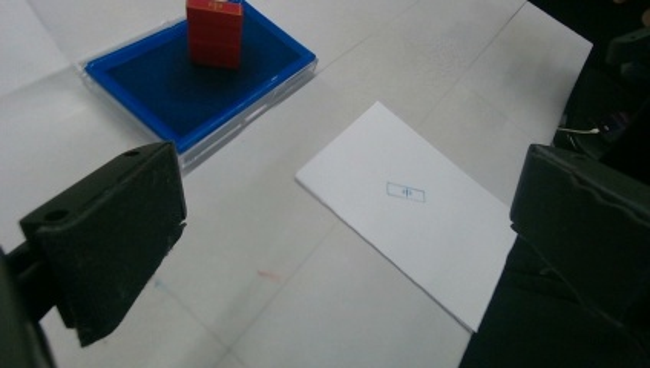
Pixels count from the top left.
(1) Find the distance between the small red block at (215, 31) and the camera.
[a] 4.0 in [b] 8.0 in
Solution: b
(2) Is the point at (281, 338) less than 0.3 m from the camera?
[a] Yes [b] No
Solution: a
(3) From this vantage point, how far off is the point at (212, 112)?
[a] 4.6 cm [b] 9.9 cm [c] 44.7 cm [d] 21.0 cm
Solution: d
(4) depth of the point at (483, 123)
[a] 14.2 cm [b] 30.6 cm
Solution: b
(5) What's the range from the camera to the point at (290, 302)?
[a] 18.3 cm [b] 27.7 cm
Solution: a
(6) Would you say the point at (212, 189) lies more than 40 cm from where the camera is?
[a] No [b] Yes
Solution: a
